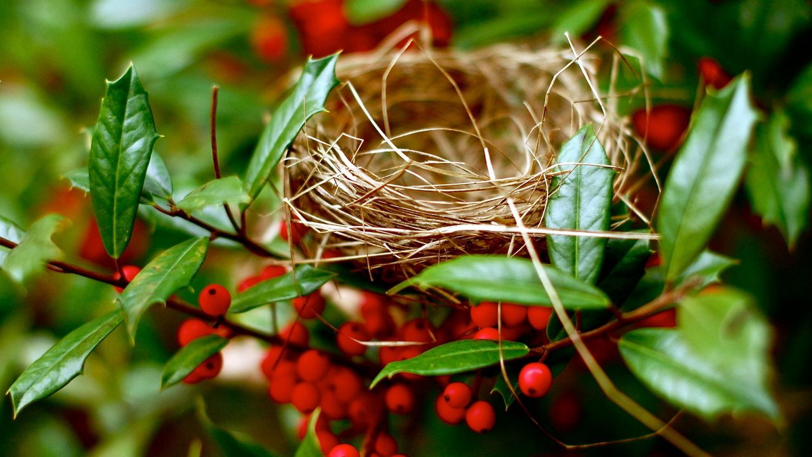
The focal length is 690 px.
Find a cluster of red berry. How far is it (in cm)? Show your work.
Location: (200, 329)
Edge pixels: (196, 382), (214, 284)
Apparent size = sqrt((214 - 196)^2 + (382 - 284)^2) = 100 px
True size: about 3.0 cm
Distance = focal length * true size / apparent size = 690 * 3.0 / 100 = 20.7 cm
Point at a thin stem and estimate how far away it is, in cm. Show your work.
Location: (215, 157)
Edge pixels: (212, 87), (236, 231)
Apparent size = sqrt((236 - 212)^2 + (231 - 87)^2) = 146 px
True size: about 4.1 cm
Distance = focal length * true size / apparent size = 690 * 4.1 / 146 = 19.4 cm
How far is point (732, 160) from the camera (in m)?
0.15
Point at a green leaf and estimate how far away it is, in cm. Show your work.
Location: (506, 281)
Edge pixels: (392, 288), (605, 294)
Apparent size = sqrt((605 - 392)^2 + (294 - 288)^2) = 213 px
True size: about 4.8 cm
Distance = focal length * true size / apparent size = 690 * 4.8 / 213 = 15.5 cm
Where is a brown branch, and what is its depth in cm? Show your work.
Location: (623, 318)
Edge pixels: (533, 353), (698, 280)
Apparent size = sqrt((698 - 533)^2 + (353 - 280)^2) = 180 px
True size: about 4.3 cm
Distance = focal length * true size / apparent size = 690 * 4.3 / 180 = 16.5 cm
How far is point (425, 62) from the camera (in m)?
0.30
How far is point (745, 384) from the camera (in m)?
0.13
